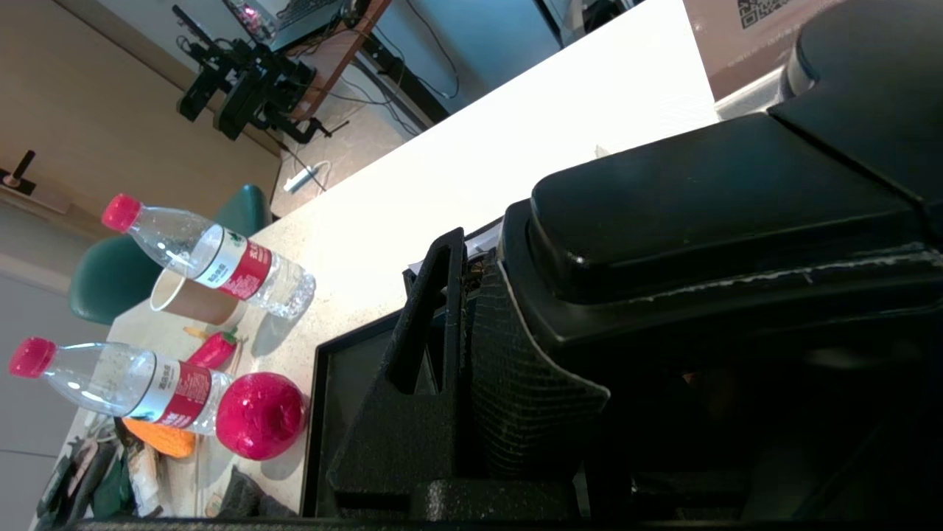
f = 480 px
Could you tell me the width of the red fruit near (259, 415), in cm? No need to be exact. 8 cm, roughly.
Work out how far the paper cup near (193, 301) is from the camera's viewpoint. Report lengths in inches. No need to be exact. 23 in from the camera.
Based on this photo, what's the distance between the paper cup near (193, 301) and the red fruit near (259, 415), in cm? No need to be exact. roughly 24 cm
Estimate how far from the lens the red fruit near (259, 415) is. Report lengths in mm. 423 mm from the camera.
